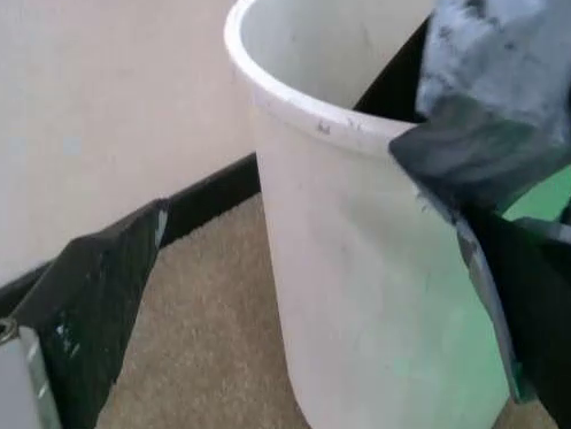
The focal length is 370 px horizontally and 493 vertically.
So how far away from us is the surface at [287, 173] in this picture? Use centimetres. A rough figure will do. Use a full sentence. From the viewpoint of this photo, the surface at [287, 173] is 21 centimeters away.
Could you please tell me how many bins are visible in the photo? One bin
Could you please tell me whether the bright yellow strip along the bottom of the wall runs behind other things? The strip is black, not yellow; yes.
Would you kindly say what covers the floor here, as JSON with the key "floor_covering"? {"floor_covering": "carpet"}
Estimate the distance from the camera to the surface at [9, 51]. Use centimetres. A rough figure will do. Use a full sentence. The camera sees the surface at [9, 51] at a depth of 34 centimeters.
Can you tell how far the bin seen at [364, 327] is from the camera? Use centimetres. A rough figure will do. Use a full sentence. In this image, the depth of the bin seen at [364, 327] is roughly 23 centimeters.
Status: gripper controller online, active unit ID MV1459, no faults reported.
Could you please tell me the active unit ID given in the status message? The active unit ID is MV1459.
